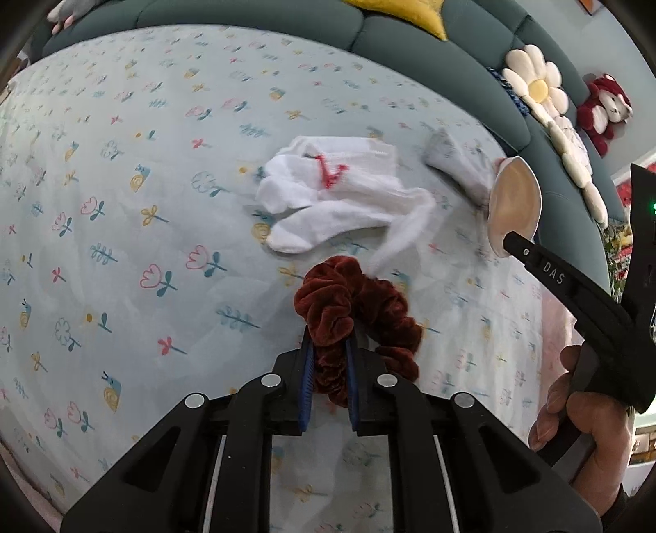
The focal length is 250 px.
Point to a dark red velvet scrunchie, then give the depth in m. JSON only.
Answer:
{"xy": [361, 312], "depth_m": 0.122}

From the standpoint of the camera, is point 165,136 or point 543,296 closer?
point 165,136

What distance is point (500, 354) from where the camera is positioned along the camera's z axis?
7.13 inches

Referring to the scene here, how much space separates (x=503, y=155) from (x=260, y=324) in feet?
1.370

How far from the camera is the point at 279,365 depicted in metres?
0.088

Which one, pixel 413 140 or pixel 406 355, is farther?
pixel 413 140

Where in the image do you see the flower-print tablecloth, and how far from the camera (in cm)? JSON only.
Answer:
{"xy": [123, 205], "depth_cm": 11.9}

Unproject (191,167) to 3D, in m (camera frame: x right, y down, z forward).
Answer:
(-0.092, -0.067, 0.142)

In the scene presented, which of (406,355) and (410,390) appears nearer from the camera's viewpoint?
(410,390)

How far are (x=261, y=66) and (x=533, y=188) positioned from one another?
0.276 meters

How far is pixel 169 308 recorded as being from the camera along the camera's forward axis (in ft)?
0.380

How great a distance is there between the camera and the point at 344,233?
163 mm

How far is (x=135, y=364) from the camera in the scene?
0.099 meters

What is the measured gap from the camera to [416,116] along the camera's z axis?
9.48 inches

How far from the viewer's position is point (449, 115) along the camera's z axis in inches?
10.81

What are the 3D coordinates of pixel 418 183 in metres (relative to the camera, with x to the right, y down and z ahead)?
(0.078, -0.073, 0.203)

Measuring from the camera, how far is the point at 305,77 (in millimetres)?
205

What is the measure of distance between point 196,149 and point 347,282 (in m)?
0.139

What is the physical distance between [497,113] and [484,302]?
77.4 cm
